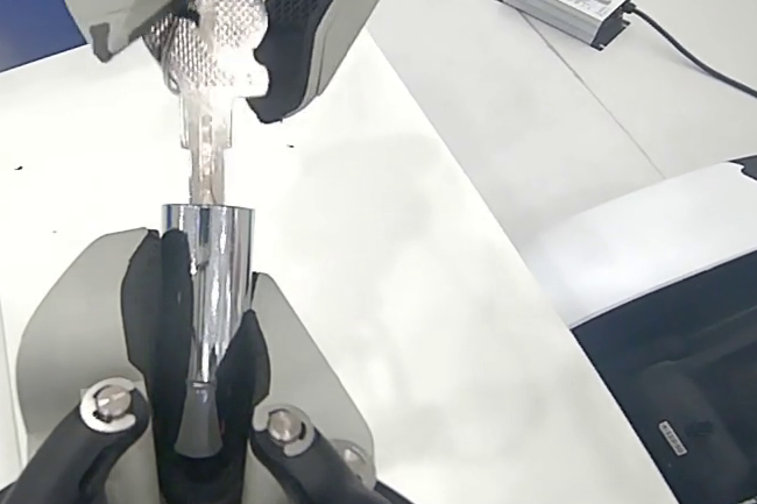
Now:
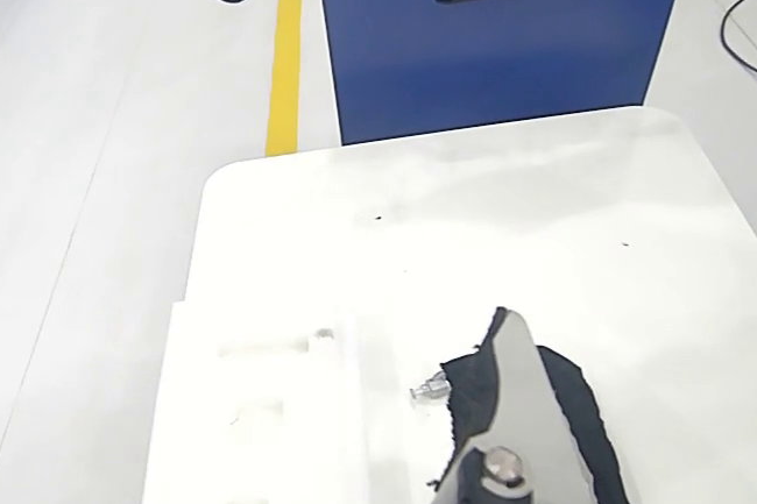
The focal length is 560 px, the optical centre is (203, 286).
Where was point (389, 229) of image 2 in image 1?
[33, 178]
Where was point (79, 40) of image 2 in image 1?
out of view
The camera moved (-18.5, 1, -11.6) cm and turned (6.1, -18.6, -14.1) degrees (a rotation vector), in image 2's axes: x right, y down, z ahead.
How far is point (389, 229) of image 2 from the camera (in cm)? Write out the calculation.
Match in image 1: (33, 178)
Lens distortion: small
Without the rotation = (33, 178) rotated by (-6.1, 18.6, 14.1) degrees = (242, 227)
Parallax in x = 242 - 389 = -147 px
Pixels from centre = 242 - 203 = 39 px
Depth = (focal length * move right - pixels from centre * move ahead) / parallax = (560 * (-18.5) - 39 * (-11.6)) / (-147) = (-10360 - (-452.4)) / (-147) = -9907.6 / (-147) = 67.4 cm
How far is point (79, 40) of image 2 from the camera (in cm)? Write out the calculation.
Match in image 1: out of view, so can't triangulate
Depth ~ 264.0 cm
